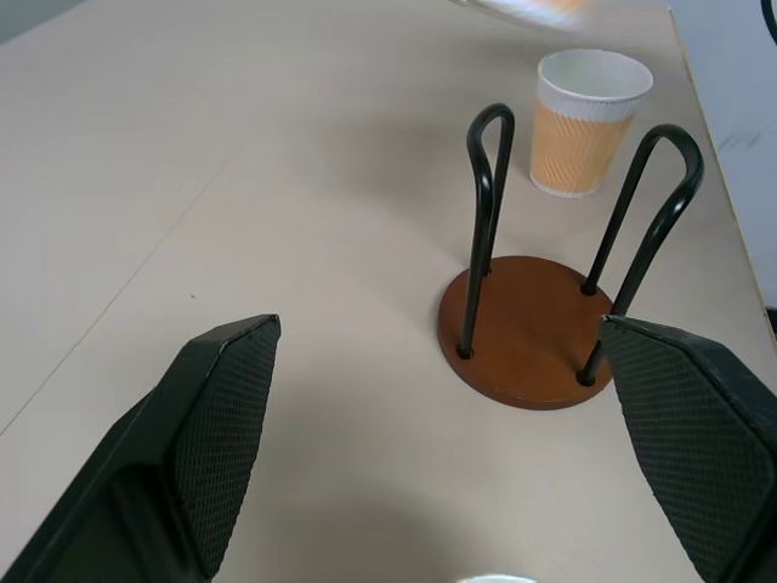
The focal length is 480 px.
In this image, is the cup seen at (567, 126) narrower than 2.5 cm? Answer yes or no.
no

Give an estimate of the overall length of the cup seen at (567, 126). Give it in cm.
It's 10.0 cm long.

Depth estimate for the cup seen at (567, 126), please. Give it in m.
Roughly 0.315 m from the viewpoint.

